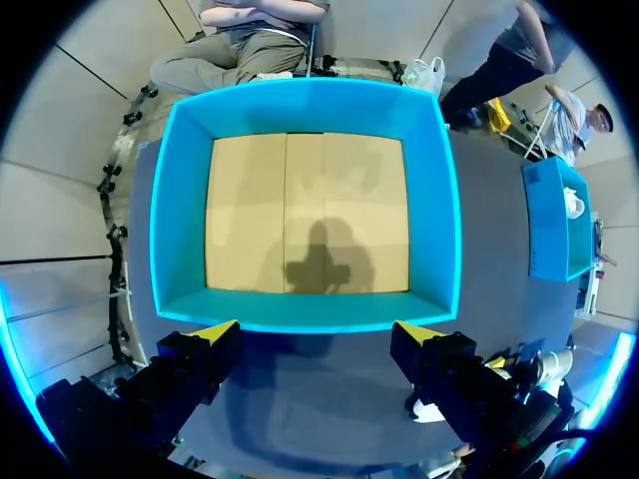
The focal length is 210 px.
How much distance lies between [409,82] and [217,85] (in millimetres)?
1316

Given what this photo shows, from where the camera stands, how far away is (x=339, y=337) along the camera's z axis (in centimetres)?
34.4

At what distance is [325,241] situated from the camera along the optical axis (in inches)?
13.36

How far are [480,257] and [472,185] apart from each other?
0.508 ft

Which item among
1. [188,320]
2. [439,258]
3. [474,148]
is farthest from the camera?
[474,148]

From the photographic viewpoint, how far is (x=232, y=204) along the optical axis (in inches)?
13.30

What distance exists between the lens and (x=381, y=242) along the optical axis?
34.1 cm

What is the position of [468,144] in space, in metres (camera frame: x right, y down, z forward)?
(0.342, -0.227, 0.348)

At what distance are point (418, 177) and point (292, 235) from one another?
22.4cm

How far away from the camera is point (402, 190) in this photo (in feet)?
1.120

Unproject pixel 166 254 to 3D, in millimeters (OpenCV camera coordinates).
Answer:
(-200, 14, 227)

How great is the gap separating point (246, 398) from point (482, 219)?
0.632 meters

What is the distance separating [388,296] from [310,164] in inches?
9.92

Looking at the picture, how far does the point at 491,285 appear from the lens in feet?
1.138

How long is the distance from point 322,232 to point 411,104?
24.5 centimetres

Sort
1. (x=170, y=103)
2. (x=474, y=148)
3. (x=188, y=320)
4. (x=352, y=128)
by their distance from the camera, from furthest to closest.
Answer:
(x=170, y=103)
(x=474, y=148)
(x=352, y=128)
(x=188, y=320)

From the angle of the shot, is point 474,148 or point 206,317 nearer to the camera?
point 206,317

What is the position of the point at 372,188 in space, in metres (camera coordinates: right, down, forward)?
(0.093, -0.095, 0.340)

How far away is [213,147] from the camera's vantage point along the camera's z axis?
0.337 metres

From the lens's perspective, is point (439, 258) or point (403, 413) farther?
point (403, 413)

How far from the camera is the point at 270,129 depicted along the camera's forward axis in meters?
0.324

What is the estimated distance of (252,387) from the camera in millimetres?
342

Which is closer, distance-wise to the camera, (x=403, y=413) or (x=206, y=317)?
(x=206, y=317)
